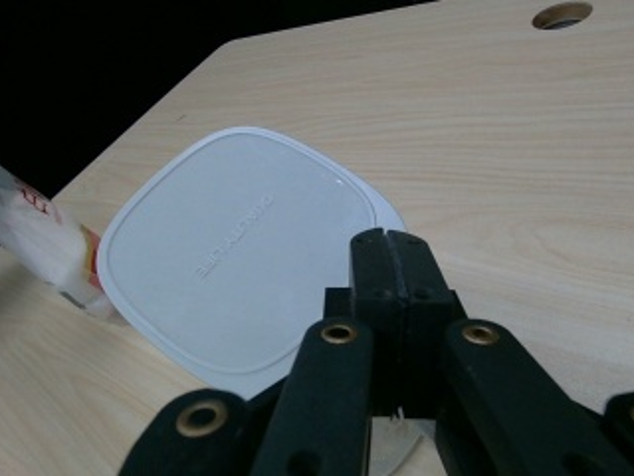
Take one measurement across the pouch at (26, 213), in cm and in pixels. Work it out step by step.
Actual size ~ 4.1 cm
Endpoints: (2, 245), (42, 194)
Size in pixels = sqrt((42 - 2)**2 + (245 - 194)**2) = 65 px
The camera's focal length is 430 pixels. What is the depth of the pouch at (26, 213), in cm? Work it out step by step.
Distance = focal length * actual size / size in pixels = 430 * 4.1 / 65 = 27.1 cm
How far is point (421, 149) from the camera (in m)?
0.335
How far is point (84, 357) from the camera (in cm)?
32.0
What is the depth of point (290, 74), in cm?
52.7
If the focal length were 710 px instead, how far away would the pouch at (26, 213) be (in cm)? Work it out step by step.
Distance = focal length * actual size / size in pixels = 710 * 4.1 / 65 = 44.8 cm
